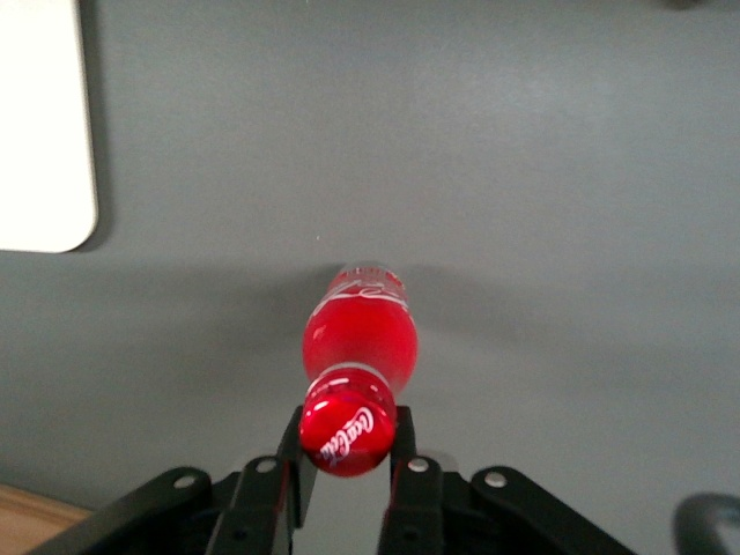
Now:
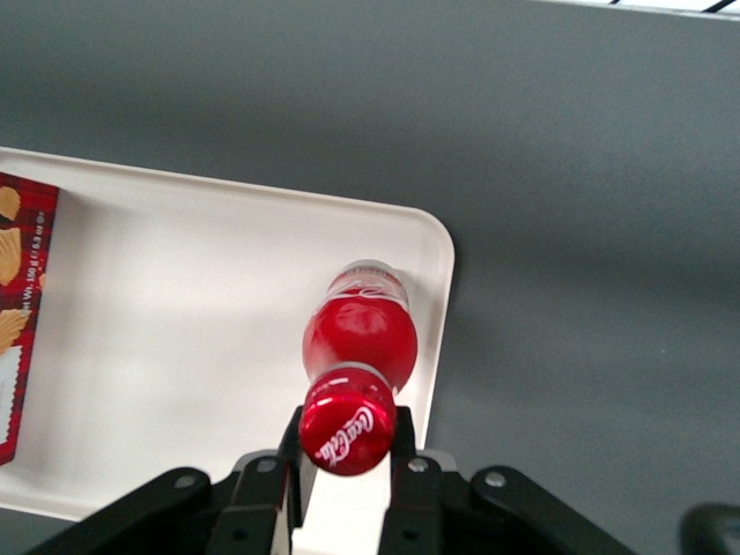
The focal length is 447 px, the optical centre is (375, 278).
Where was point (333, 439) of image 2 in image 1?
moved
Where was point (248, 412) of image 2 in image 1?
out of view
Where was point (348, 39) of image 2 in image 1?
out of view
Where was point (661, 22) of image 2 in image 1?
out of view
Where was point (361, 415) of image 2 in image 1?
moved
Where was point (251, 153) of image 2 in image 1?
out of view
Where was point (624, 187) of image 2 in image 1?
out of view
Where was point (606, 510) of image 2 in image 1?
[276, 173]
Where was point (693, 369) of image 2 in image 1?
[341, 18]
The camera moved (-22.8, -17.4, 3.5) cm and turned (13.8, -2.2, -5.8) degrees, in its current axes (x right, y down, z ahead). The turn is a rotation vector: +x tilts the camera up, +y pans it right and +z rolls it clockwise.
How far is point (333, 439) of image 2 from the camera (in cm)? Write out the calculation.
Match in image 1: it moved, so can't triangulate
Depth ≈ 12.3 cm
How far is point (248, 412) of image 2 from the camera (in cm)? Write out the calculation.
Match in image 1: out of view, so can't triangulate
Depth ≈ 33.4 cm
